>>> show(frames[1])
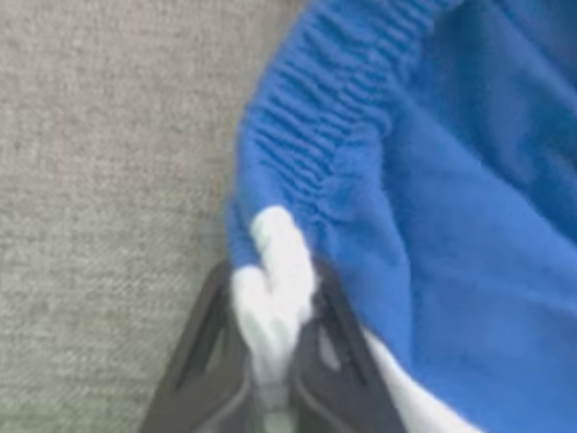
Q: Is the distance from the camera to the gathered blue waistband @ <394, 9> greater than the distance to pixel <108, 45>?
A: nope
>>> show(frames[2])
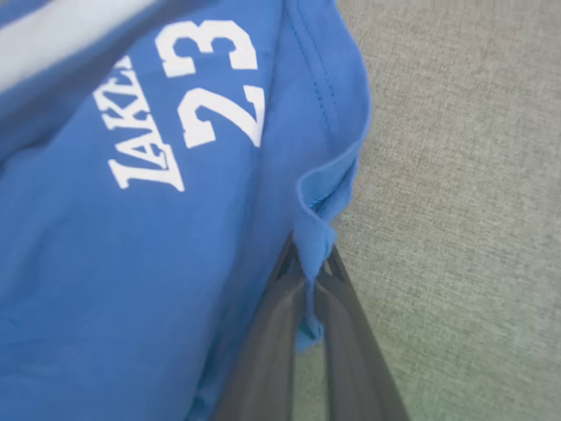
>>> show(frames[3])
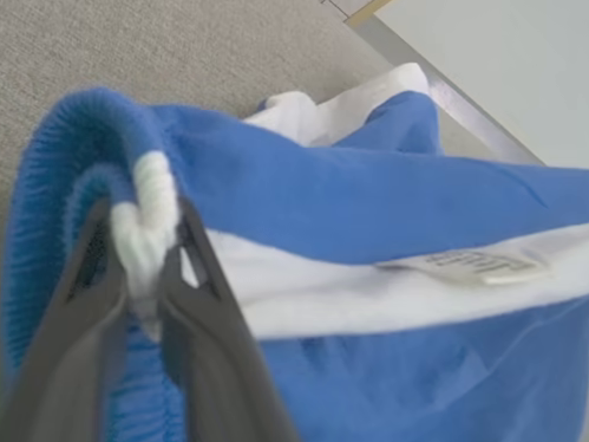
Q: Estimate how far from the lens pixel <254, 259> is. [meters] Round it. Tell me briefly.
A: 0.14 meters or so.
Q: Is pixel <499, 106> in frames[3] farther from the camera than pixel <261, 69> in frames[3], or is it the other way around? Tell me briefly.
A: Pixel <499, 106> in frames[3] sits farther back.
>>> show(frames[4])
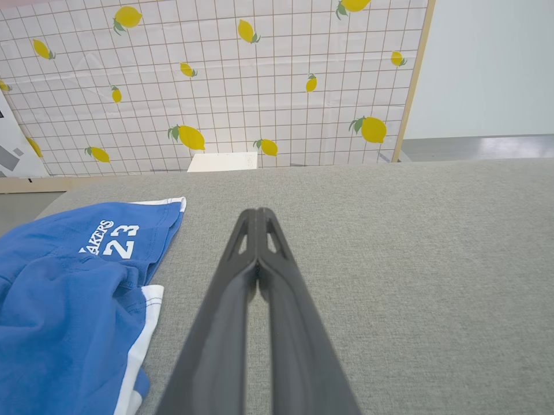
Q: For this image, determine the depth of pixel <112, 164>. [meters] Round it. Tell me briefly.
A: Depth: 0.94 meters.
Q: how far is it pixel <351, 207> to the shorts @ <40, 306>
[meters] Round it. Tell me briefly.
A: About 0.31 meters.
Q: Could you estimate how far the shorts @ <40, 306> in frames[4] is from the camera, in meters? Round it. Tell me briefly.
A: 0.17 meters from the camera.
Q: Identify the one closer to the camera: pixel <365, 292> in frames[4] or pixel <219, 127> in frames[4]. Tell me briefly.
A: Pixel <365, 292> in frames[4], it seems.
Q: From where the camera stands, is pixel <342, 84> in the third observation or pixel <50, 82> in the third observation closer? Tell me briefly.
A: It's pixel <50, 82> in the third observation.
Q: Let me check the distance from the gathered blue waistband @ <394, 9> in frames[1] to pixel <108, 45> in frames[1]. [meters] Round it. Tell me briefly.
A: 0.05 meters or so.
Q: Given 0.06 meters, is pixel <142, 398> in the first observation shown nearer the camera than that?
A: nope
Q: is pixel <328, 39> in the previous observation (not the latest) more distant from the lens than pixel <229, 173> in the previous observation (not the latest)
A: yep
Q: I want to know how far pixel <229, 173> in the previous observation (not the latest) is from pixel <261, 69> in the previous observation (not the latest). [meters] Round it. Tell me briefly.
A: Approximately 0.13 meters.
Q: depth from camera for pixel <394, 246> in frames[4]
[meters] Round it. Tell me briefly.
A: Maybe 0.29 meters.
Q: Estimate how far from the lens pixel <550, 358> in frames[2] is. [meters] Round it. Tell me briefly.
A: That's 0.09 meters.
